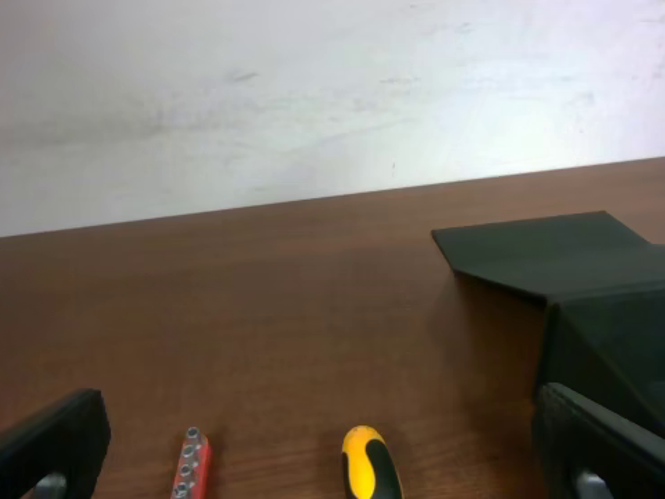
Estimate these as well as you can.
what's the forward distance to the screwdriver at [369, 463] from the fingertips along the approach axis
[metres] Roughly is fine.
0.09
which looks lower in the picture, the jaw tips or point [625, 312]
the jaw tips
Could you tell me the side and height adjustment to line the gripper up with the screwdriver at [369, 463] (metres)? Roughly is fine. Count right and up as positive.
0.03, -0.14
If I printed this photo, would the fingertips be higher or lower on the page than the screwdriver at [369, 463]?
higher
